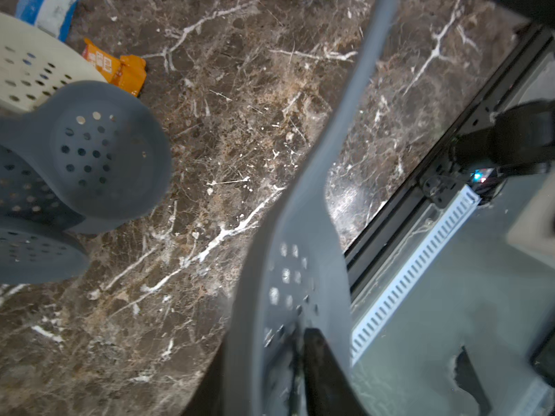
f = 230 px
<question>Which is closer to where the photo was taken from, the point at (x=91, y=178) or the point at (x=366, y=369)?</question>
<answer>the point at (x=91, y=178)</answer>
<question>How far from the camera would you say the point at (x=495, y=145) is in millimetres? Say it as you would aloud.</question>
<answer>three hundred forty-one millimetres</answer>
<question>Is the point at (x=148, y=282) more than 200 millimetres from where the picture was taken? True or false?</question>
<answer>true</answer>
<question>closer one? the point at (x=54, y=389) / the point at (x=423, y=45)</question>
<answer>the point at (x=54, y=389)</answer>
<question>At what distance from the camera does the point at (x=522, y=332) appear in millimetres? Say it as you would aloud.</question>
<answer>four hundred sixty-two millimetres</answer>
